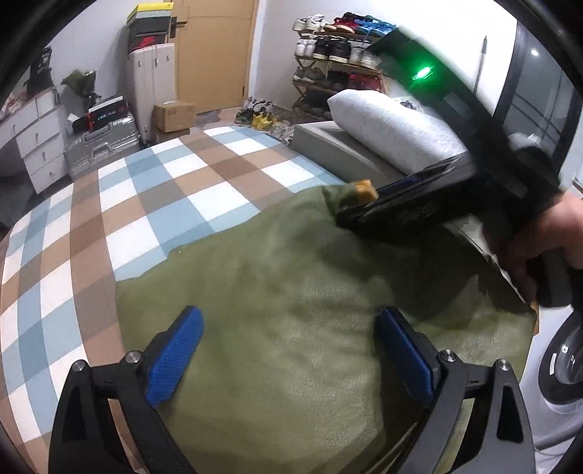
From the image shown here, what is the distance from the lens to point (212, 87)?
1.61 meters

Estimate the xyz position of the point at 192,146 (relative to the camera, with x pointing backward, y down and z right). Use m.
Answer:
(-0.425, -0.197, -0.210)

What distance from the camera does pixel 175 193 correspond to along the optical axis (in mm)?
316

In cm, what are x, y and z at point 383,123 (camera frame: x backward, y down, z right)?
(-32.4, -19.3, 15.4)

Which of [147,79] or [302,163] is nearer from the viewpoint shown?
[302,163]

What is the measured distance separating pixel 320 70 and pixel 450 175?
1.40 metres

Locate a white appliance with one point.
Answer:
[554,383]

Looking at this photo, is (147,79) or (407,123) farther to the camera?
(147,79)

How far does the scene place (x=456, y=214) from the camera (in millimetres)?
144

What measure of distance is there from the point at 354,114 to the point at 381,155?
91mm

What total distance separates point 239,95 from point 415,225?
2248mm

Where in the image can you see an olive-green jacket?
[291, 292]

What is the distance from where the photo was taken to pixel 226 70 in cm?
157.0

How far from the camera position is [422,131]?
0.29 metres

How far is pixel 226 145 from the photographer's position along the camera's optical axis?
0.44m

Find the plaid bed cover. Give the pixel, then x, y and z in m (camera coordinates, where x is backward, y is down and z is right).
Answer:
[163, 189], at (-0.318, -0.079, -0.207)

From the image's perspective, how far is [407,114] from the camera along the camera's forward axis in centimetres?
31.7

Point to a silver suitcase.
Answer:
[101,149]

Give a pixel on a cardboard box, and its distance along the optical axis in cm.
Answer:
(174,116), 96.4 cm

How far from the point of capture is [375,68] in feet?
2.80

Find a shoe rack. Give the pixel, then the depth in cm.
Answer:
(338,66), 103.6 cm

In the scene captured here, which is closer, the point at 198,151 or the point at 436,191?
the point at 436,191
